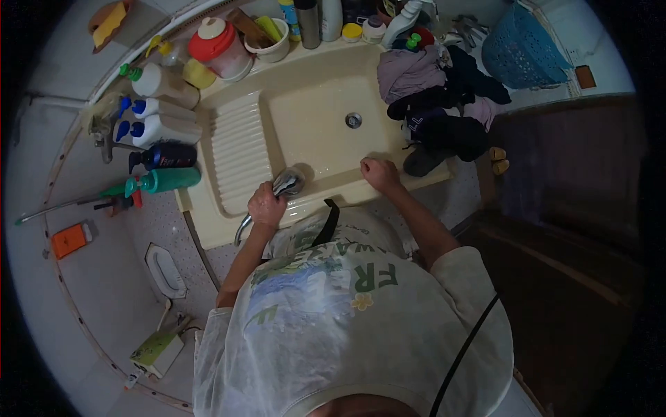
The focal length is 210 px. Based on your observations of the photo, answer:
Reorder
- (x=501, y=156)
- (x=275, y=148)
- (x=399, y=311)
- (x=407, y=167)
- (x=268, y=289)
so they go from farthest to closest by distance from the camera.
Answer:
(x=501, y=156) > (x=275, y=148) > (x=407, y=167) > (x=268, y=289) > (x=399, y=311)

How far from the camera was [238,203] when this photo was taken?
0.587 metres

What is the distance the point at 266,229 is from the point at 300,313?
0.327 metres

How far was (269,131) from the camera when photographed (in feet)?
2.288

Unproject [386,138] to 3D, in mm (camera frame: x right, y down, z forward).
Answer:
(206, -239, 729)

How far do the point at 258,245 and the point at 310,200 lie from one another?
0.629 ft

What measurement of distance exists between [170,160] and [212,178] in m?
0.168

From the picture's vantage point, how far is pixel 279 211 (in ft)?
1.802

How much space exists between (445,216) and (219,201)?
1.376 m

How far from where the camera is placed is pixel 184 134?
18.09 inches

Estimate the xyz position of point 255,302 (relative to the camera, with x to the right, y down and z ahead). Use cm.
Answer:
(-9.5, 12.7, 24.3)

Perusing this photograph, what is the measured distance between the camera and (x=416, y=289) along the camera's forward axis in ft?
0.742

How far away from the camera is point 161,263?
127.2cm

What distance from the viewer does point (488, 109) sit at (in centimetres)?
53.9

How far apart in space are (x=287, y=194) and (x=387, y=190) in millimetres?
276

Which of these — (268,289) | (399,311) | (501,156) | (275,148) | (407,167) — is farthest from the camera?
(501,156)

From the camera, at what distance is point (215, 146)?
1.938 feet

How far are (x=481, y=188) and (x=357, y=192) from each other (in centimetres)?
120.4

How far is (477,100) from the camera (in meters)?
0.544

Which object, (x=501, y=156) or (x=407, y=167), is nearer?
(x=407, y=167)

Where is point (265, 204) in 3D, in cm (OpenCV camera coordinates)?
(-16.2, 0.1, 52.7)

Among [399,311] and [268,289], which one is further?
[268,289]

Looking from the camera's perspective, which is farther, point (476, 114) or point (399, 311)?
point (476, 114)
